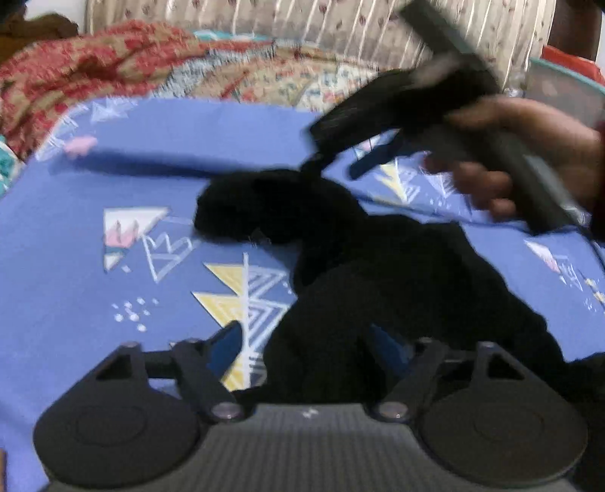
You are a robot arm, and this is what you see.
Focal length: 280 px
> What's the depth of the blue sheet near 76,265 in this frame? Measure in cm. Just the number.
20.0
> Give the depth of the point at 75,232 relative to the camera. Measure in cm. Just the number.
23.1
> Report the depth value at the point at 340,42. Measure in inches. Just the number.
36.1
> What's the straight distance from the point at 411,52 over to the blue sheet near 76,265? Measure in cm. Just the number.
137.2
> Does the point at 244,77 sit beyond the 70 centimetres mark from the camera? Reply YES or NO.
NO
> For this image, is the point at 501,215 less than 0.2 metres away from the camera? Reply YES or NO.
YES
